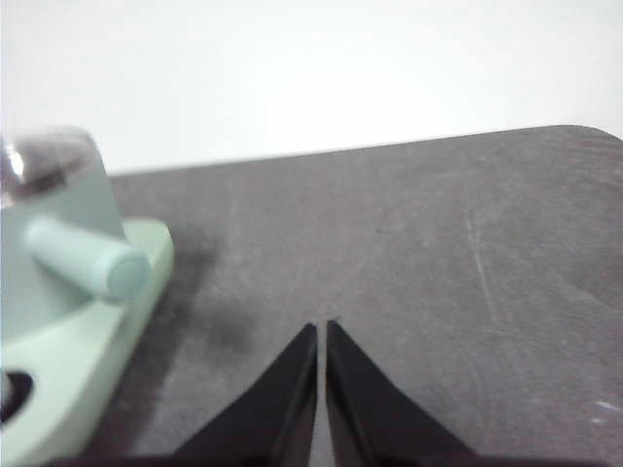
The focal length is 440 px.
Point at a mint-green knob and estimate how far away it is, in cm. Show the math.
Pixel: (93, 260)
Edges: (76, 284), (95, 232)
Apparent size = √((95 - 76)² + (284 - 232)²) = 55 px
True size ≈ 2.9 cm
Depth = focal length · true size / apparent size = 440 · 2.9 / 55 = 23.2 cm
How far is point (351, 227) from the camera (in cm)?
48.4
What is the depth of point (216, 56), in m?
0.654
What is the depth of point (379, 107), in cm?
69.5
